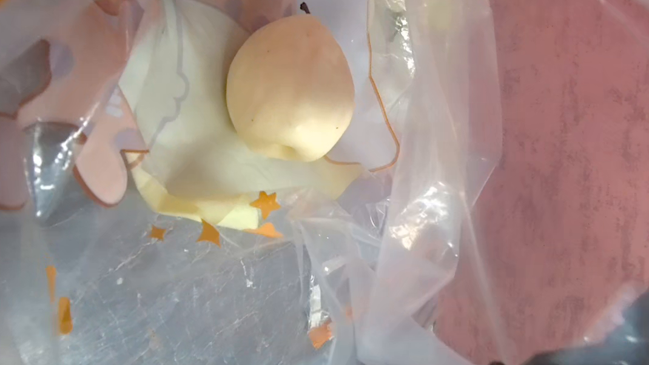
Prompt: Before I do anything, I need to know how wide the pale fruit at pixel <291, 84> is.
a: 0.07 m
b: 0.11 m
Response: a

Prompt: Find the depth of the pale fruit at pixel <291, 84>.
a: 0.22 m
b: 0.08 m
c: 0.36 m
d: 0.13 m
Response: a

